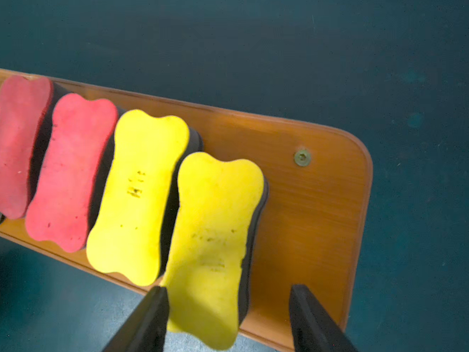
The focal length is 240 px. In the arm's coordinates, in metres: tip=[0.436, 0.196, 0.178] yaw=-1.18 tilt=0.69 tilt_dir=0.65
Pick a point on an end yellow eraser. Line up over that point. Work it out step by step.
End yellow eraser: at (214, 240)
Going straight down, the gripper lands at: (232, 306)
Gap right in the picture ≈ -0.007 m
Gap up in the picture ≈ 0.023 m
Picture right, in the arm's axes = (cos(yaw), sin(yaw)) = (cos(-1.18), sin(-1.18)) = (0.381, -0.925)
Picture up, in the arm's axes = (-sin(yaw), cos(yaw)) = (0.925, 0.381)
Move = gap right · picture right + gap up · picture up = -0.007 · (0.381, -0.925) + 0.023 · (0.925, 0.381) = (0.019, 0.015) m
Goal = tip + move = (0.436, 0.196) + (0.019, 0.015) = (0.455, 0.211) m
Distance to move = √(0.019² + 0.015²) = 0.024 m
Lined up to begin with (within 0.02 m)? 0.024 ≥ 0.02, so no
